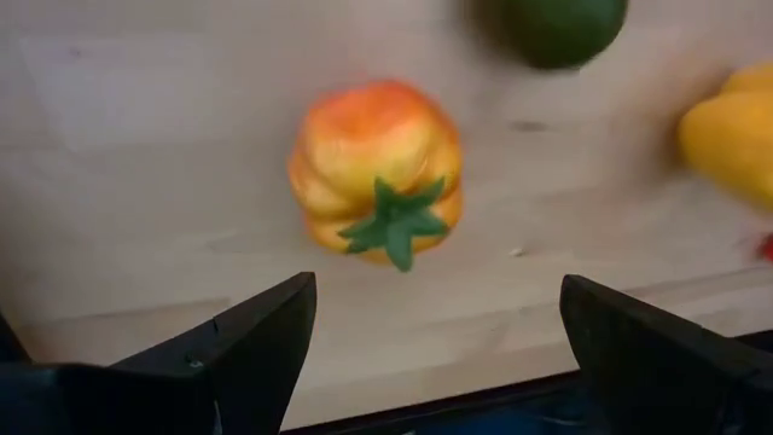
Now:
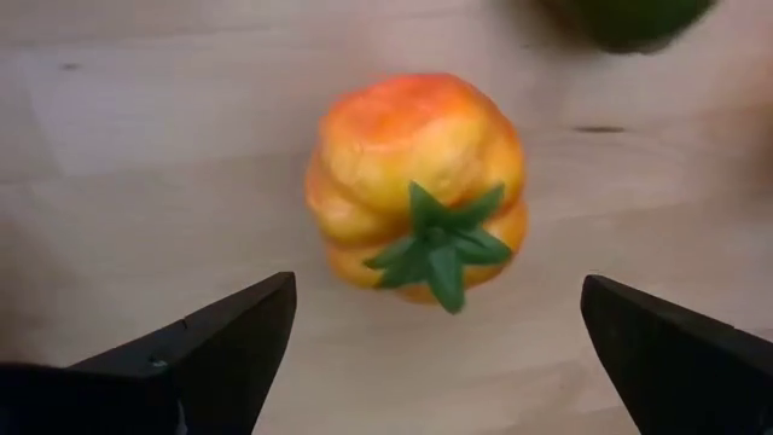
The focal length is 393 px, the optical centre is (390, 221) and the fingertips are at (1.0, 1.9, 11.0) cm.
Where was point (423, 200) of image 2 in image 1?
[384, 188]
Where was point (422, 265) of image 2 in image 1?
[381, 235]
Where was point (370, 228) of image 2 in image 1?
[342, 208]
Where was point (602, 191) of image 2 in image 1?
[527, 176]
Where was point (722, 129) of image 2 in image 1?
[622, 130]
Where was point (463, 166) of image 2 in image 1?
[415, 163]
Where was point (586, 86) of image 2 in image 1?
[520, 91]
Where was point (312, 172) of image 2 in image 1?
[295, 159]
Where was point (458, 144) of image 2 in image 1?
[412, 146]
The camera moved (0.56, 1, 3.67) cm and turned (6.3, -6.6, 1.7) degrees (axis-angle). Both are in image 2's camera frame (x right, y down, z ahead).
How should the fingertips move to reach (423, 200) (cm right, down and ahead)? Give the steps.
In image 1: (384, 188)
Lens distortion: small
Corrected for the turn = (384, 188) rotated by (-6.3, 6.6, -1.7) degrees = (429, 231)
Shift in y = 231 - 200 = 31 px
Pixels from centre = 231 - 221 = 10 px
Depth = (focal length * move down - pixels from centre * move ahead) / shift = (393 * 1 - 10 * 3.67) / 31 = (393 - 36.7) / 31 = 356.3 / 31 = 11.5 cm
Right of the camera = (x - centre x) * depth / focal length = (423 - 390) * 11.5 / 393 = 1.0 cm
Down from the camera = (y - centre y) * depth / focal length = (200 - 221) * 11.5 / 393 = -0.6 cm
Offset = (right, down, depth) - fingertips = (1.0, -0.6, 11.5) - (1.0, 1.9, 11.0) = (0.0, -2.5, 0.5) cm
Between the fingers? no
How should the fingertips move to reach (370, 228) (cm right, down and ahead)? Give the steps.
In image 1: (342, 208)
Lens distortion: small
Corrected for the turn = (342, 208) rotated by (-6.3, 6.6, -1.7) degrees = (388, 252)
Shift in y = 252 - 228 = 24 px
Pixels from centre = 252 - 221 = 31 px
Depth = (focal length * move down - pixels from centre * move ahead) / shift = (393 * 1 - 31 * 3.67) / 24 = (393 - 113.77) / 24 = 279.23 / 24 = 11.6 cm
Right of the camera = (x - centre x) * depth / focal length = (370 - 390) * 11.6 / 393 = -0.6 cm
Down from the camera = (y - centre y) * depth / focal length = (228 - 221) * 11.6 / 393 = 0.2 cm
Offset = (right, down, depth) - fingertips = (-0.6, 0.2, 11.6) - (1.0, 1.9, 11.0) = (-1.6, -1.7, 0.6) cm
Between the fingers? maybe
